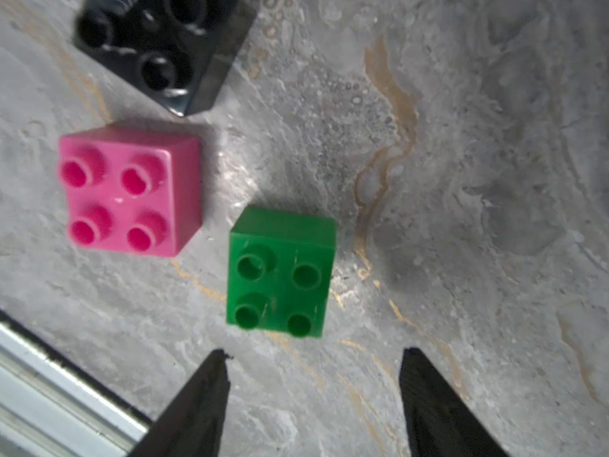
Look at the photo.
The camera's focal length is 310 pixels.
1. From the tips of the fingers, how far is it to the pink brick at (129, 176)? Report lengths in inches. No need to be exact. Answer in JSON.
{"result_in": 3}
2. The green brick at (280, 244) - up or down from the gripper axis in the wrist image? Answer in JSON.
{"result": "up"}
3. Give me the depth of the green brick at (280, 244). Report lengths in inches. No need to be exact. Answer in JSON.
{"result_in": 4}
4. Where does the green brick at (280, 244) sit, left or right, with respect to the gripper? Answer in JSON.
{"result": "left"}
